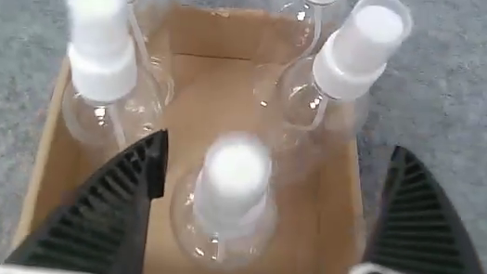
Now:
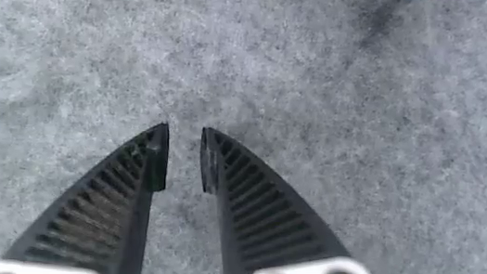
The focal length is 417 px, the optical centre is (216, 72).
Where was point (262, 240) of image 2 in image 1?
on the gripper
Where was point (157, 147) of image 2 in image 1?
on the gripper
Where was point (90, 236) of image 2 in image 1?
on the gripper
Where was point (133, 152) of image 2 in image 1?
on the gripper
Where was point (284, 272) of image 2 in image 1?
on the gripper
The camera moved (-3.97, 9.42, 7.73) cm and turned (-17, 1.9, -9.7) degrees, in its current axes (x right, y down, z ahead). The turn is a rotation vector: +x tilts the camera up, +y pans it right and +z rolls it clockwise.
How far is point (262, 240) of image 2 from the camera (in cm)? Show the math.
Same point in image 1: it moves with the camera, so can't triangulate
Estimated depth ≈ 8.7 cm
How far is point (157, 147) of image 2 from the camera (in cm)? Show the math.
Same point in image 1: it moves with the camera, so can't triangulate
Estimated depth ≈ 11.6 cm
